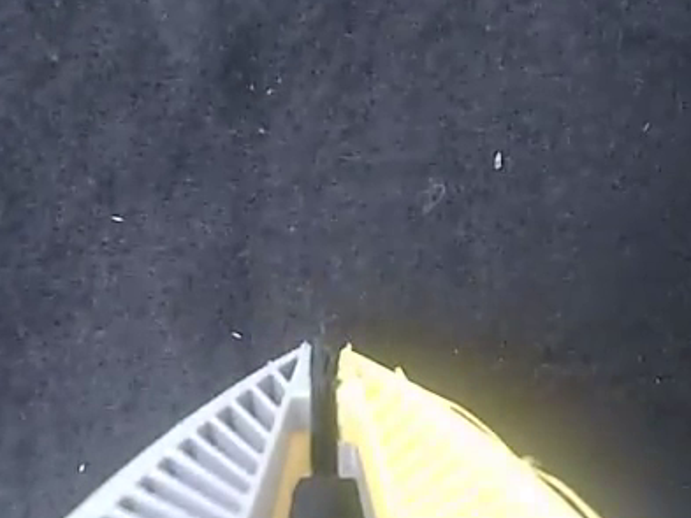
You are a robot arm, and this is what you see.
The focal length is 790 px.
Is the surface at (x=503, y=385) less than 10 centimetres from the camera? no
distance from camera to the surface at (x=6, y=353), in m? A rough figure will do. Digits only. 0.16
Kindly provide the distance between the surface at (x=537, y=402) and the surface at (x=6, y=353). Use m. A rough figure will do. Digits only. 0.10
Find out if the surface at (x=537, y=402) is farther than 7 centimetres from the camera yes
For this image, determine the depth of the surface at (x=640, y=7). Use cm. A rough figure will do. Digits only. 16
